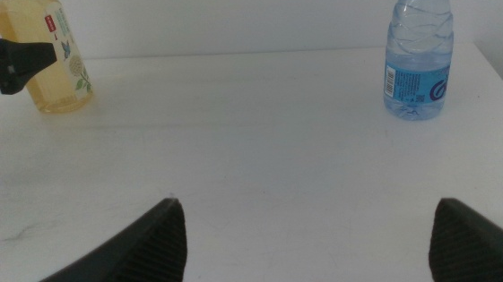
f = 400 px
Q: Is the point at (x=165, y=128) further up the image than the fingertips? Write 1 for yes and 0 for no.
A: 1.
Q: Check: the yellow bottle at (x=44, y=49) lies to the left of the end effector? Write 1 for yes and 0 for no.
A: 1
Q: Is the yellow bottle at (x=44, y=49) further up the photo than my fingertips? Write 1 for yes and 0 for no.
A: 1.
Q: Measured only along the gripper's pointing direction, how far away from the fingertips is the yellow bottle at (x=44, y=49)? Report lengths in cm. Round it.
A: 32 cm.
